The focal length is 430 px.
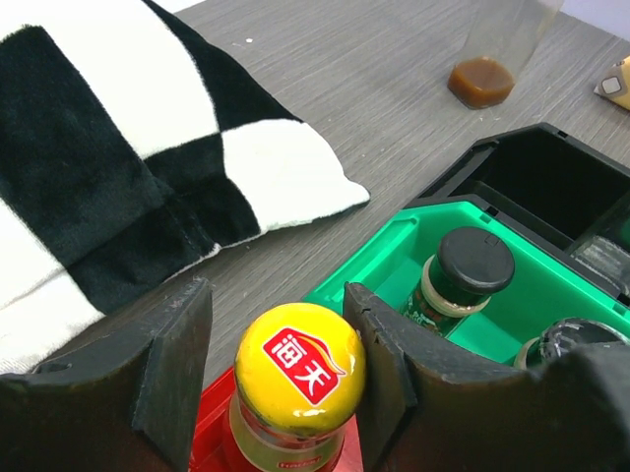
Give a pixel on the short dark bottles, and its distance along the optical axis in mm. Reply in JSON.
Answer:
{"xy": [462, 280], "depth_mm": 224}

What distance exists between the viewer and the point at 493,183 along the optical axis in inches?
15.97

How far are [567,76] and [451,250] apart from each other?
16.93 inches

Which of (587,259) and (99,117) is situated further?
(587,259)

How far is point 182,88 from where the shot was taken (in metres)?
0.241

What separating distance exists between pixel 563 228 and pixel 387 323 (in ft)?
1.134

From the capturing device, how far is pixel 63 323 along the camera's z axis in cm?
22.1

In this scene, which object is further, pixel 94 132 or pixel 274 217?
pixel 274 217

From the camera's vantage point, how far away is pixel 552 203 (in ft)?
1.239

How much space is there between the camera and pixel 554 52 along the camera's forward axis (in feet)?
1.845

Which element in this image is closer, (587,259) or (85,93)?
(85,93)

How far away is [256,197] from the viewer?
0.902 ft

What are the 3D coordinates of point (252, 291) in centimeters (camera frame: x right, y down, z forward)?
(-4.8, 4.2, 32.1)

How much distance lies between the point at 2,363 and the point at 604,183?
0.417 meters

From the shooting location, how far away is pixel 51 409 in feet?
0.148

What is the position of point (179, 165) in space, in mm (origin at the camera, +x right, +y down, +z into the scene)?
(-81, -42, 247)

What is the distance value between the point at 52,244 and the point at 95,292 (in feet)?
0.118

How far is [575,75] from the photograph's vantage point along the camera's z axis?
53.6 centimetres
